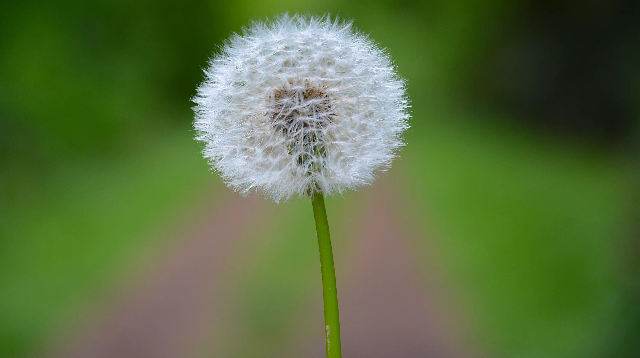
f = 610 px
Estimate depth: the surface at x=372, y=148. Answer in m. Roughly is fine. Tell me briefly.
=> Depth: 0.13 meters.
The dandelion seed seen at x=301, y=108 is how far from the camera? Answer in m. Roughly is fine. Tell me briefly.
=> Roughly 0.12 meters from the viewpoint.
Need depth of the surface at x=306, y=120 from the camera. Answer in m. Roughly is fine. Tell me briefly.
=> The camera is 0.12 meters from the surface at x=306, y=120.
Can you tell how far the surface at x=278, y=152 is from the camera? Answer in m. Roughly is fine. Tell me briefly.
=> I'd say 0.13 meters.
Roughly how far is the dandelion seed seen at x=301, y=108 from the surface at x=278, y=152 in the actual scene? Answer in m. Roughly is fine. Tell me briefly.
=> The distance is about 0.01 meters.
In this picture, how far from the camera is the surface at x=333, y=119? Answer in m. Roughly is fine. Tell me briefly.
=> It's roughly 0.13 meters from the lens.
